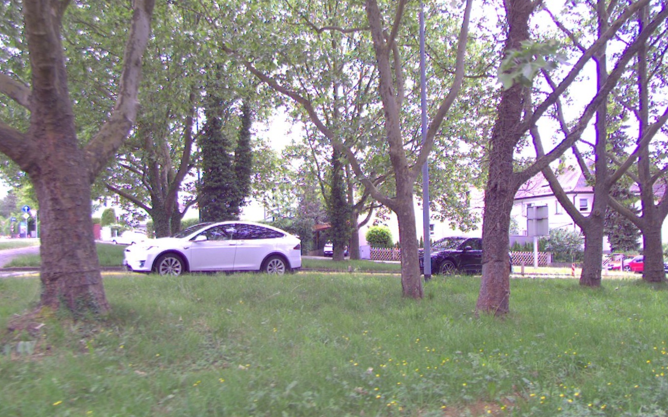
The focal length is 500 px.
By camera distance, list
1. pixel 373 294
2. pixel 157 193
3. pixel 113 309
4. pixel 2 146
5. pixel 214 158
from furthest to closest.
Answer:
pixel 214 158
pixel 157 193
pixel 373 294
pixel 113 309
pixel 2 146

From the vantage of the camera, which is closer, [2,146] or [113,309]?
[2,146]

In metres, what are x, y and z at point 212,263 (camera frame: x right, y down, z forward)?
(-3.26, 1.42, 13.16)

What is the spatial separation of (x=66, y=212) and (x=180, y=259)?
7.03m

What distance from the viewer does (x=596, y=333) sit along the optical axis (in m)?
6.48

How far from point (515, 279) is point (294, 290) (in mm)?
7861

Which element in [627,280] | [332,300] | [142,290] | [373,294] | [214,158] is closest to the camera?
[142,290]

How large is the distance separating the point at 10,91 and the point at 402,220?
7237mm

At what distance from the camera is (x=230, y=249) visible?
13415 mm

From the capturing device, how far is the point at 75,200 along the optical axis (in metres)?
5.98

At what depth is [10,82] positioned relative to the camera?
6.37 m

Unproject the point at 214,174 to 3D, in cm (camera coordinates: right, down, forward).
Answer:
(-680, -186, 2820)

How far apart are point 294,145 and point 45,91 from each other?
95.0 ft

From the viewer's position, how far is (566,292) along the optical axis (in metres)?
11.8

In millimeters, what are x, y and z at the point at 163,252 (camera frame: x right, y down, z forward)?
(-4360, 1084, 12500)

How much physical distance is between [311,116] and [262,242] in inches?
163

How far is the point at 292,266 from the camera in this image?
44.8ft

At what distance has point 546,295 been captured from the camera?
10.8 m

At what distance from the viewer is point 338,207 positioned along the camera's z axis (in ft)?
88.7

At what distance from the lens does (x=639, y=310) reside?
8.68 metres

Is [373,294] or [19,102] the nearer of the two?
[19,102]

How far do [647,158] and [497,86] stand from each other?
1867cm

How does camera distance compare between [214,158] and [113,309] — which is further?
[214,158]
